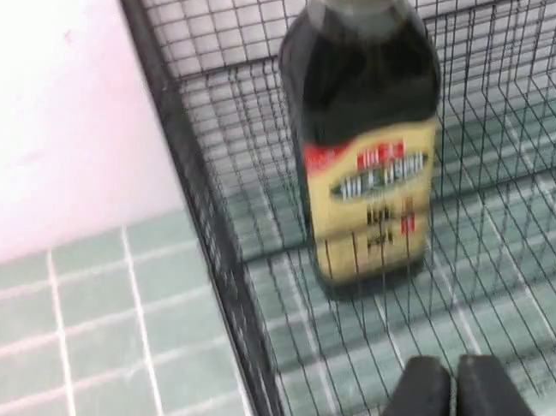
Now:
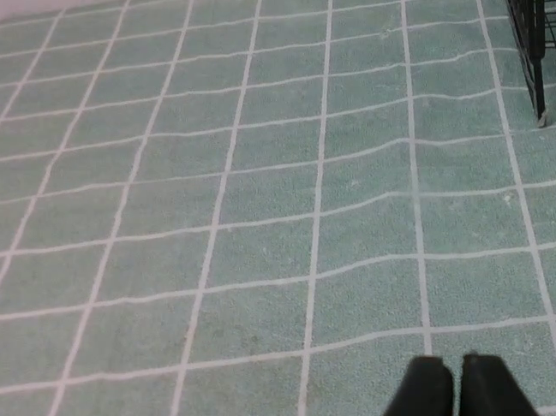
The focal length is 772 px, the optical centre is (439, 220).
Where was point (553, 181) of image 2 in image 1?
out of view
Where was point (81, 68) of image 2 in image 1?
out of view
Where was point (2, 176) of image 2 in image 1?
out of view
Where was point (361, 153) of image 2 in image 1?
out of view
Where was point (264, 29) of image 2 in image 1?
out of view
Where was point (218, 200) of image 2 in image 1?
out of view
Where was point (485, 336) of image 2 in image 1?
out of view
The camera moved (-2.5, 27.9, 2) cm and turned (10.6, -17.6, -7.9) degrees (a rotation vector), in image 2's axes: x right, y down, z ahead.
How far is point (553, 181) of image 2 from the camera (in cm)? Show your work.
Same point in image 1: out of view, so can't triangulate
Depth by eye ≈ 34.4 cm
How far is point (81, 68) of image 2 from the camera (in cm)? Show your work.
Same point in image 1: out of view, so can't triangulate
Depth by eye ≈ 48.0 cm
